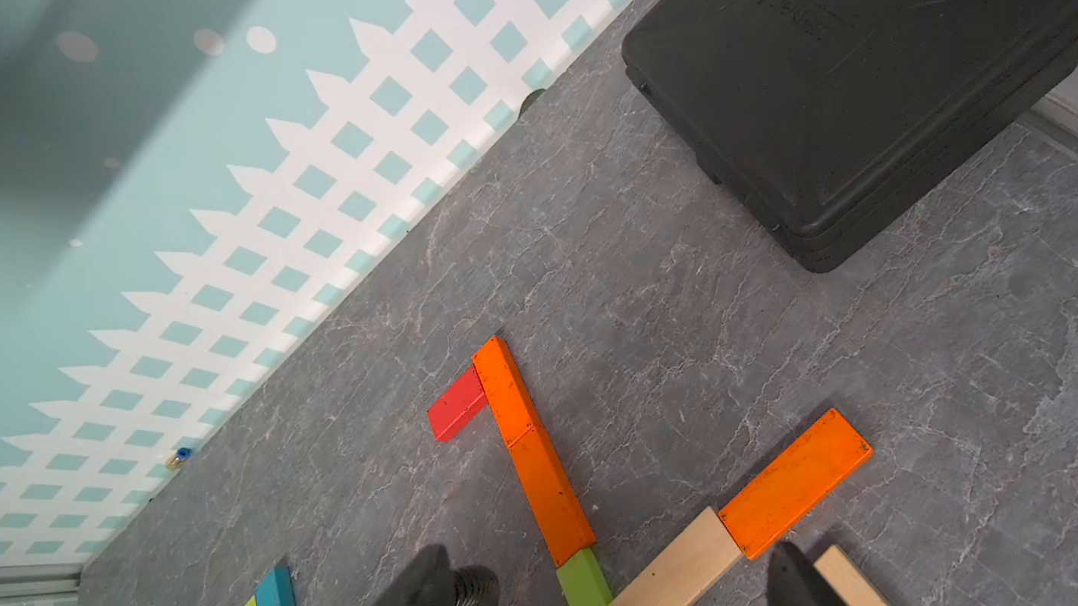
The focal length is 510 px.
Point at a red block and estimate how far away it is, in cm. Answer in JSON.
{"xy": [460, 409], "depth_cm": 43.5}
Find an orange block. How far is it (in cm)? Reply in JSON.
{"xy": [796, 481], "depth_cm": 28.7}
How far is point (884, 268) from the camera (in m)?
0.314
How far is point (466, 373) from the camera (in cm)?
44.5
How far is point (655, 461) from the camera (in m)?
0.347
